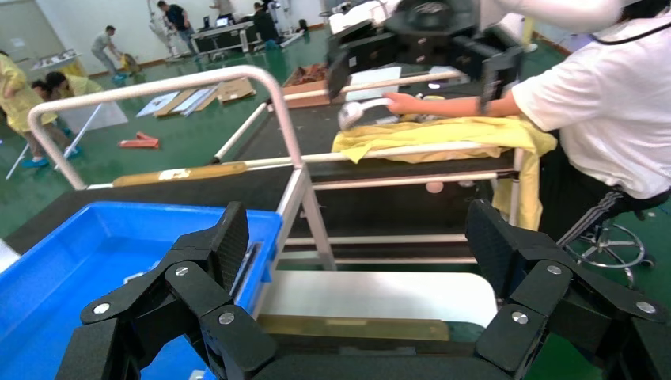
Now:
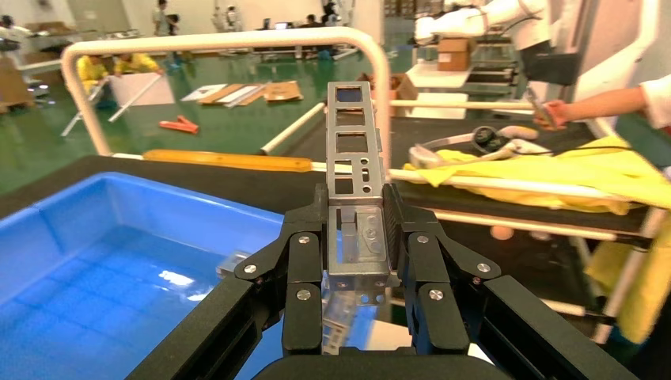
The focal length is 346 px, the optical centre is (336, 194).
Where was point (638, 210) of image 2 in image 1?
[507, 152]
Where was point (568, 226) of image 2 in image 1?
[463, 173]
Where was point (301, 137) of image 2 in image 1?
[249, 138]
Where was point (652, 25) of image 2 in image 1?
out of view
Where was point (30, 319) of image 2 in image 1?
[71, 299]
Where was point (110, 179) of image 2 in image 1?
[96, 207]
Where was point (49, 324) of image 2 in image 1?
[83, 299]
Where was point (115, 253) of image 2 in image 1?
[112, 254]
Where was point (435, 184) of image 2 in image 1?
[356, 161]
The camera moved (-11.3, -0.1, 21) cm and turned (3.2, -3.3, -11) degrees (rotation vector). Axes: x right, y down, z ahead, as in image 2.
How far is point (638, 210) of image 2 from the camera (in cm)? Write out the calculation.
Match in image 1: (507, 152)
Lens distortion: small
With the camera's turn undone = (507, 152) rotated by (-3.2, 3.3, 11) degrees = (535, 207)
Parallax in x = 535 - 638 = -103 px
Pixels from centre = 535 - 336 = 199 px
Depth = (focal length * move right - pixels from centre * move ahead) / parallax = (346 * (-11.3) - 199 * 21) / (-103) = (-3909.8 - 4179) / (-103) = -8088.8 / (-103) = 78.5 cm
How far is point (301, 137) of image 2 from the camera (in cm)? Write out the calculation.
Match in image 1: (249, 138)
Lens distortion: small
With the camera's turn undone = (249, 138) rotated by (-3.2, 3.3, 11) degrees = (281, 145)
Parallax in x = 281 - 301 = -20 px
Pixels from centre = 281 - 336 = -55 px
Depth = (focal length * move right - pixels from centre * move ahead) / parallax = (346 * (-11.3) - (-55) * 21) / (-20) = (-3909.8 - (-1155)) / (-20) = -2754.8 / (-20) = 137.7 cm
